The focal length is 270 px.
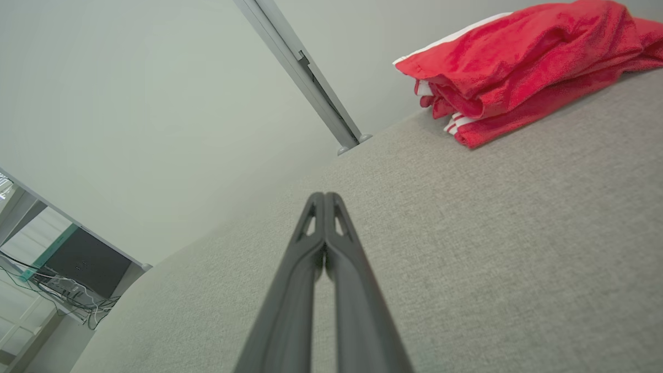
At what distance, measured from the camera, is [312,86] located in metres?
0.654

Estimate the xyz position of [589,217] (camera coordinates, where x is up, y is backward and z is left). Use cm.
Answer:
(-1.9, -16.1, -15.8)

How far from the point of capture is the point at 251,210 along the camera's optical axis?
0.486 m

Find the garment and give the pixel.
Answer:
[527,61]

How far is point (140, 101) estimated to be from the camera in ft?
2.220

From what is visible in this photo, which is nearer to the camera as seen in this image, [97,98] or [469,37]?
[469,37]

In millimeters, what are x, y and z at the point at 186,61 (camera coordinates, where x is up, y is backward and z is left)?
(293, -619, 341)

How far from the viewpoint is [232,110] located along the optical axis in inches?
27.01

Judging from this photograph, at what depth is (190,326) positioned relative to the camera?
319 mm

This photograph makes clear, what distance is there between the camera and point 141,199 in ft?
2.862

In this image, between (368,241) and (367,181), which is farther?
(367,181)

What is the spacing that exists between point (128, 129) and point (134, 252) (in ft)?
1.874

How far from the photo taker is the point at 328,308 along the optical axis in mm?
223

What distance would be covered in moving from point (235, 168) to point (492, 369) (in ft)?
2.509

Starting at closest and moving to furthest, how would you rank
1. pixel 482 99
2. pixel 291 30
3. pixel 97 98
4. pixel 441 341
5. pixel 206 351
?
pixel 441 341 < pixel 482 99 < pixel 206 351 < pixel 291 30 < pixel 97 98

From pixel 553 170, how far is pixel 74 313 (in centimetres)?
271.6

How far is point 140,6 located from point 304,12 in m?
0.354

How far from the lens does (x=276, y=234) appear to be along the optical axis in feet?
1.169
